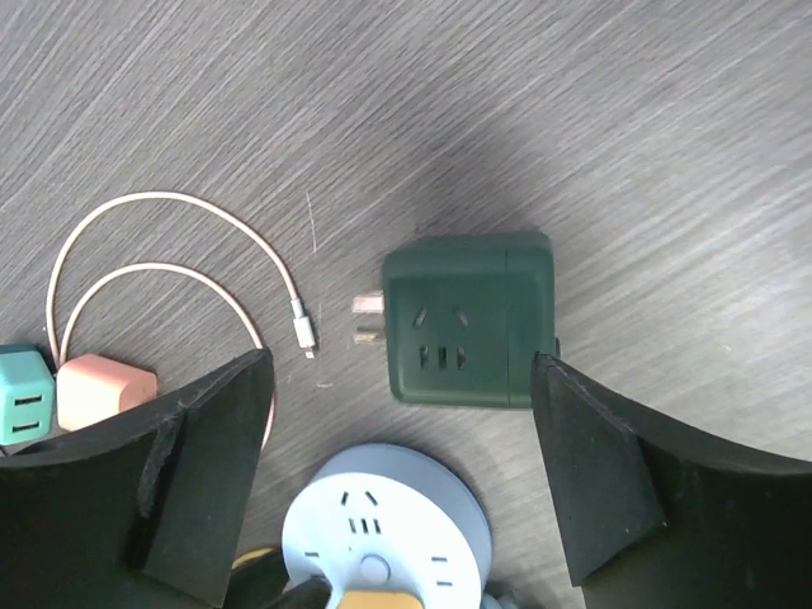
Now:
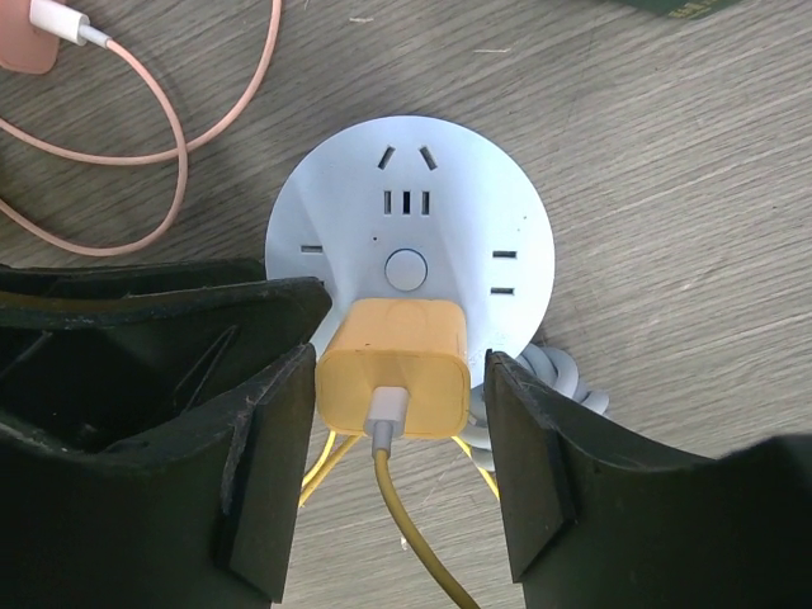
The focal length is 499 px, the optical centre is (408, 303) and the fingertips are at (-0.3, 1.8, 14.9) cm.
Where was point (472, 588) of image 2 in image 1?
out of view
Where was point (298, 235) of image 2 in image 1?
[301, 547]
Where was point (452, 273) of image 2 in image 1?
[406, 571]
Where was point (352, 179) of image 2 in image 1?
[326, 512]
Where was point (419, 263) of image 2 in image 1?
[382, 564]
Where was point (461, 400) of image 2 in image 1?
out of view
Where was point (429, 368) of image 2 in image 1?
out of view
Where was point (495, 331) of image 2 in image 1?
out of view
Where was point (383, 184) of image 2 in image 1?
[347, 515]
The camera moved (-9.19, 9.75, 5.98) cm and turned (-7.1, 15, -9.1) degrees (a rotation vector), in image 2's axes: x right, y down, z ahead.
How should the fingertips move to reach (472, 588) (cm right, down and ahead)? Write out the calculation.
Same point in image 1: out of view, so can't triangulate
Depth ~ 25.5 cm
Right of the camera = (x - centre x) * depth / focal length = (472 - 408) * 25.5 / 499 = 3.3 cm
Down from the camera = (y - centre y) * depth / focal length = (588 - 303) * 25.5 / 499 = 14.6 cm
Offset = (right, down, depth) - fingertips = (3.3, 14.6, 25.5) - (-0.3, 1.8, 14.9) = (3.6, 12.8, 10.6) cm
Between the fingers? no
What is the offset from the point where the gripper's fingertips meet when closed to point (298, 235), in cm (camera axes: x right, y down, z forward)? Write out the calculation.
Same point in image 1: (301, 547)
Lens distortion: small
With the camera's turn undone = (301, 547) rotated by (7.1, -15, 9.1) degrees = (127, 464)
Shift in y = 464 - 235 = 229 px
Pixels from centre = 464 - 303 = 161 px
Depth = (focal length * move down - pixels from centre * move ahead) / shift = (499 * 9.75 - 161 * 5.98) / 229 = (4865.25 - 962.78) / 229 = 3902.47 / 229 = 17.0 cm
Right of the camera = (x - centre x) * depth / focal length = (298 - 408) * 17.0 / 499 = -3.7 cm
Down from the camera = (y - centre y) * depth / focal length = (235 - 303) * 17.0 / 499 = -2.3 cm
Offset = (right, down, depth) - fingertips = (-3.7, -2.3, 17.0) - (-0.3, 1.8, 14.9) = (-3.4, -4.1, 2.1) cm
Between the fingers? no
